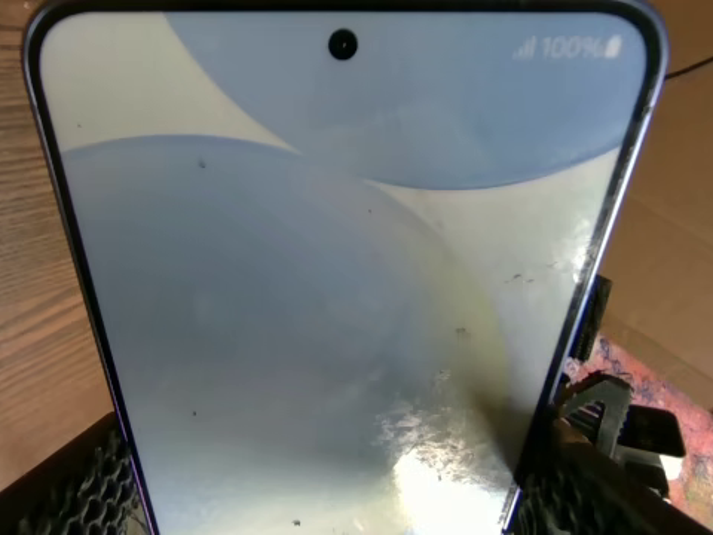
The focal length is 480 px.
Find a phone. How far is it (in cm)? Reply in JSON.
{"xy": [340, 164], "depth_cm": 6.2}
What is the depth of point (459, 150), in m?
0.060
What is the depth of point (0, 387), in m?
0.228
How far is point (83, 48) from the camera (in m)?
0.057
